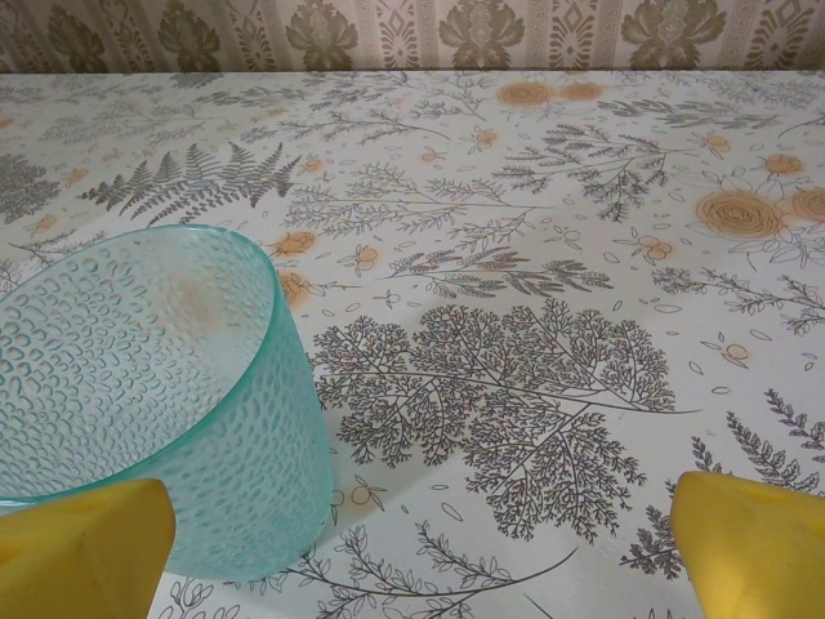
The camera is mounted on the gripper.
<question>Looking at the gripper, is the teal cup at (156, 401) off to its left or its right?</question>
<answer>In the photo, the teal cup at (156, 401) is found to the left of the gripper.</answer>
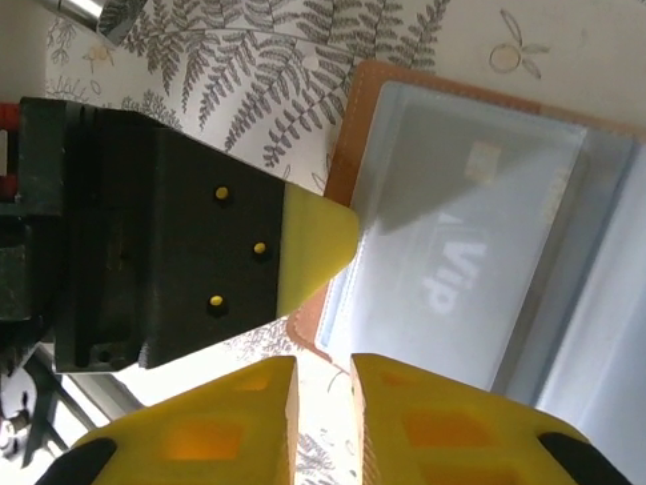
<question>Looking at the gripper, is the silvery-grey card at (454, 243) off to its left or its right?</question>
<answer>In the photo, the silvery-grey card at (454, 243) is found to the right of the gripper.</answer>
